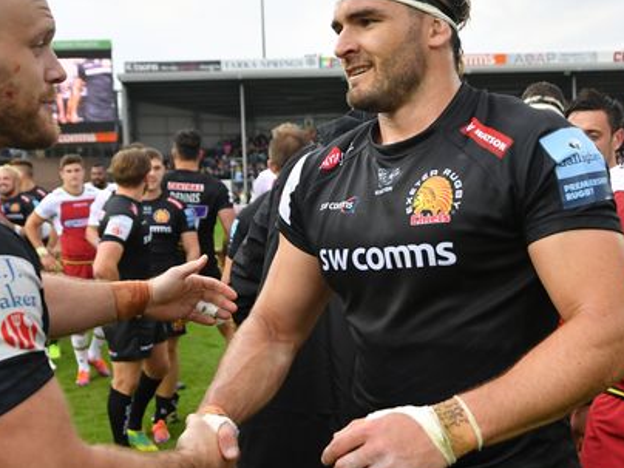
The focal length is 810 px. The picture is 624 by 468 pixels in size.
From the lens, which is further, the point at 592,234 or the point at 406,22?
the point at 406,22

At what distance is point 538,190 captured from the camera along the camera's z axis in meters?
2.15

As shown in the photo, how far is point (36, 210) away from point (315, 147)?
26.6ft

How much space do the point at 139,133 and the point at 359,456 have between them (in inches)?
1951

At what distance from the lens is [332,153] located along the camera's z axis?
2795mm

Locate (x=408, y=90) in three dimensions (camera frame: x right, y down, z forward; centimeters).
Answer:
(29, -44, 249)

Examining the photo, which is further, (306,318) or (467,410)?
(306,318)

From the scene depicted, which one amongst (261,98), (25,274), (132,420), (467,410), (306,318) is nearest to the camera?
(25,274)

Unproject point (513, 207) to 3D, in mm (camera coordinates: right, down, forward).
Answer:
(540, -72, 2208)

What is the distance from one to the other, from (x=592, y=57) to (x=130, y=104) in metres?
26.7

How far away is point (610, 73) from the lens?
46071 millimetres

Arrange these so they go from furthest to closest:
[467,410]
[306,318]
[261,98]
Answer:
[261,98] > [306,318] > [467,410]

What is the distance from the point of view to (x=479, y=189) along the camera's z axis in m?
2.24

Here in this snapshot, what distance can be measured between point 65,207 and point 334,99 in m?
40.7

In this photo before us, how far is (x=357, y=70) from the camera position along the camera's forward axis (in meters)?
2.53

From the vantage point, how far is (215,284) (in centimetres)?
305

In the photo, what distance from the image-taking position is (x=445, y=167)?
234 cm

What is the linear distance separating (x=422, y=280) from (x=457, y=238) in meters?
0.16

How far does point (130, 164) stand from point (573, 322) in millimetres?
5625

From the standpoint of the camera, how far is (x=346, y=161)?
270 centimetres

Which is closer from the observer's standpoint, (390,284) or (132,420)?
(390,284)

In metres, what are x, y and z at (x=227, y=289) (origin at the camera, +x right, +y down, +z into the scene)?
(-0.32, 0.21, 3.08)

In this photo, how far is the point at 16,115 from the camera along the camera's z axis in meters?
1.84
